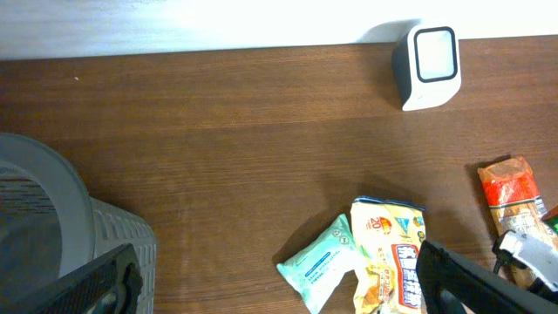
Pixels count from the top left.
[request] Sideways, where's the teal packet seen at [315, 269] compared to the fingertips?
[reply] Best guess: 2.0in to the right.
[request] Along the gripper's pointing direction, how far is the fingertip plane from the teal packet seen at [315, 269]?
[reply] About 9.0in along the axis.
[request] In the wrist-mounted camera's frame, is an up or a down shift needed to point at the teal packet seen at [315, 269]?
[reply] Down, toward the teal packet seen at [315, 269].
